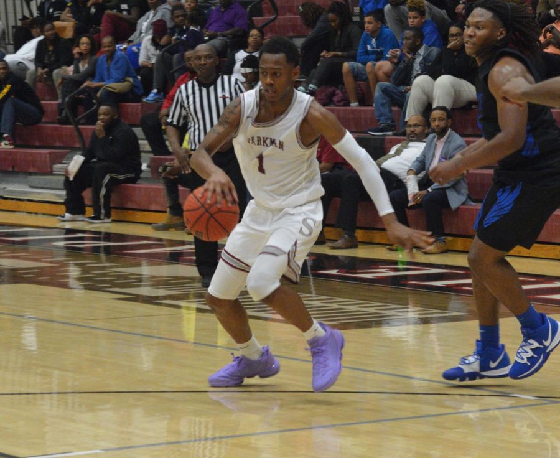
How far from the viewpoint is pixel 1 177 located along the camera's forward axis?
1717cm

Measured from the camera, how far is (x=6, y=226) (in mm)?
13859

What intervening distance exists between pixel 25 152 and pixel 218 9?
3690 mm

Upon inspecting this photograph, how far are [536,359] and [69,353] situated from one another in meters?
2.57

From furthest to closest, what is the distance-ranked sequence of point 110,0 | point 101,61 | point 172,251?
point 110,0 > point 101,61 > point 172,251

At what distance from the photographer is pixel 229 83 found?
882 cm

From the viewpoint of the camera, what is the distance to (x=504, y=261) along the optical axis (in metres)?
5.18

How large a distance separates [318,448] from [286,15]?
1380 centimetres

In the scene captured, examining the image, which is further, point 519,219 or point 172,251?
point 172,251

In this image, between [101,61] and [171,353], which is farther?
[101,61]

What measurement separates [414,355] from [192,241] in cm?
633

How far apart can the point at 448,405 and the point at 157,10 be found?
13.1 metres

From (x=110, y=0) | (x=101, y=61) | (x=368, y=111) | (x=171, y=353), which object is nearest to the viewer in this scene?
(x=171, y=353)

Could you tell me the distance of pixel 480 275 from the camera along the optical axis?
5211mm

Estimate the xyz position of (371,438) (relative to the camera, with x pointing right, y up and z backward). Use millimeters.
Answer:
(361, -823, -4266)

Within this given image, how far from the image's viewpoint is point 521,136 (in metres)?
4.86

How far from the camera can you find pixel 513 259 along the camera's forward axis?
10641 millimetres

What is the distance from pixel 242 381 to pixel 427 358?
116cm

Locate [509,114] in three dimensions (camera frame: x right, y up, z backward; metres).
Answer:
(1.03, 0.51, -4.86)

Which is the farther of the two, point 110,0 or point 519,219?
point 110,0

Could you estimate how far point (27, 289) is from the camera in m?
8.64

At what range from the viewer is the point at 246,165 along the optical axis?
5383 mm

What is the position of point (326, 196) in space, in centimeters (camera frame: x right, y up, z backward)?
(52, 36, -1205)
